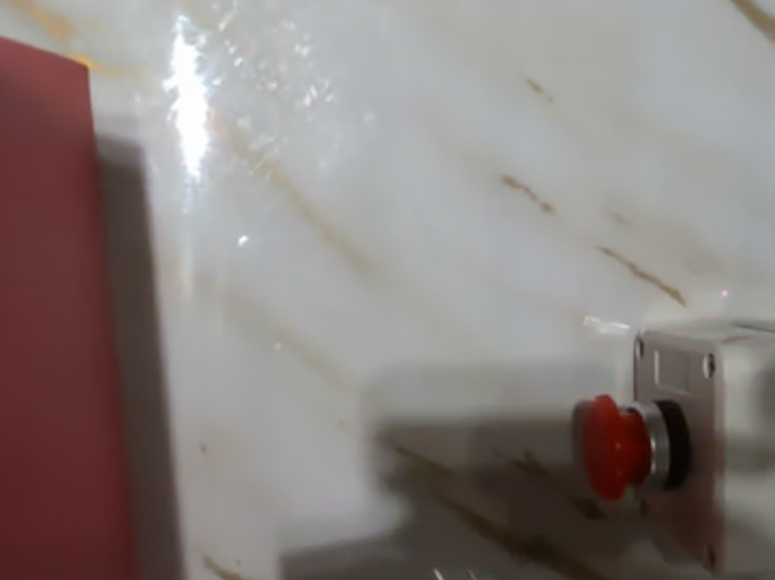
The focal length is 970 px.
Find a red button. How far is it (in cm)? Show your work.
Location: (617, 448)
Edge pixels: (616, 405), (616, 499)
Span in the image = 499 − 405 = 94 px
True span ≈ 3.1 cm
Distance = focal length × true span ÷ span in the image = 970 × 3.1 ÷ 94 = 32.0 cm
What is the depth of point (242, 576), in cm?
36.5
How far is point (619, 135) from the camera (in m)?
0.348
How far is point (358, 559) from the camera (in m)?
0.365
